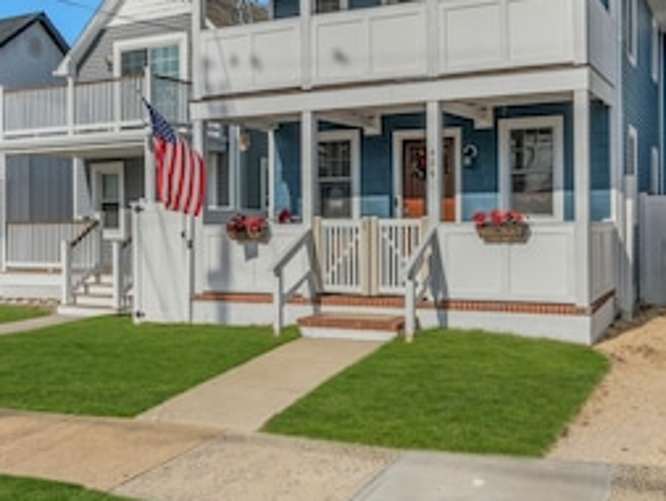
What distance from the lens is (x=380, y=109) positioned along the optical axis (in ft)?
41.5

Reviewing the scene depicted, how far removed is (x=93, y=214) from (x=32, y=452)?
41.6 feet

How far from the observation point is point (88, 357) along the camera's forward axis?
1072 centimetres

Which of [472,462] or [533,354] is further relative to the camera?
[533,354]

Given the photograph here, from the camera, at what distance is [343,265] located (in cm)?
1209

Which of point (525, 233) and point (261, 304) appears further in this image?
point (261, 304)

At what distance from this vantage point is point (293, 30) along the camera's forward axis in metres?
12.7

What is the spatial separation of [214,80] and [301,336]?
15.2 ft

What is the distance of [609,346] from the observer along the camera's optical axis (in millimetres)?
10412

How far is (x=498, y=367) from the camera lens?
8893mm

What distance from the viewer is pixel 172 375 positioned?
9333 millimetres

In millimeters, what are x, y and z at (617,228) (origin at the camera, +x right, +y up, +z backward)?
(4513, 362, -12459)

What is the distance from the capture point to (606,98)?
11.6 metres

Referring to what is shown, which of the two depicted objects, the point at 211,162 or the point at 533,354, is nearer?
the point at 533,354

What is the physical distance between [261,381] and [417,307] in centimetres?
321

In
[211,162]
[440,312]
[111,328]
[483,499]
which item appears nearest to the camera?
[483,499]

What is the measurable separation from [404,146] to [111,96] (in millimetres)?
6915

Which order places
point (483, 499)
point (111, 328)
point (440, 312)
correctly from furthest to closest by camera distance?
1. point (111, 328)
2. point (440, 312)
3. point (483, 499)

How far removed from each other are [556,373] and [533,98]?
4262 mm

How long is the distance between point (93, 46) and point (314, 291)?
1110cm

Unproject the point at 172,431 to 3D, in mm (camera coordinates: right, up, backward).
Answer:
(-1379, -1568, -7248)

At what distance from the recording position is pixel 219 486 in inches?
227

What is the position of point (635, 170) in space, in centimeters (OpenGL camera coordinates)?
(550, 146, -1420)
